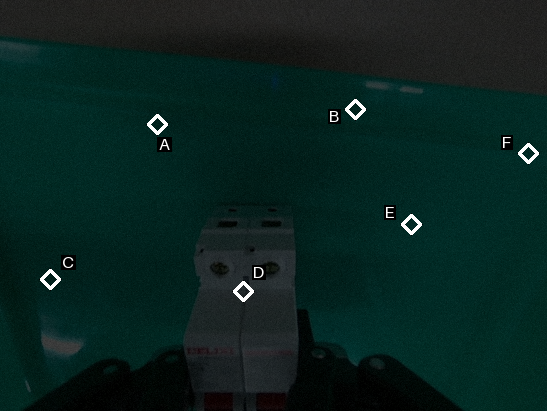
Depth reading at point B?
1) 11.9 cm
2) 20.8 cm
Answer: 1
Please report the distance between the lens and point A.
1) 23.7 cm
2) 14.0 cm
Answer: 2
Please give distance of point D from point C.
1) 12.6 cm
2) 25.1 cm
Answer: 1
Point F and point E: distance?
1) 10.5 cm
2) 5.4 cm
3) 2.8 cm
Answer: 2
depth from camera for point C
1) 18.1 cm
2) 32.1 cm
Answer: 1
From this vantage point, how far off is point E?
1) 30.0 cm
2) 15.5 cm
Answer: 2
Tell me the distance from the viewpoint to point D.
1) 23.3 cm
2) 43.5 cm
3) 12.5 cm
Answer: 3
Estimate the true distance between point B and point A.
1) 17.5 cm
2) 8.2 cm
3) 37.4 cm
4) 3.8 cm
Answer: 2
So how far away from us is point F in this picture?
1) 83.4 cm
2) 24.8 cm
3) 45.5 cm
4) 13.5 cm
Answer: 4
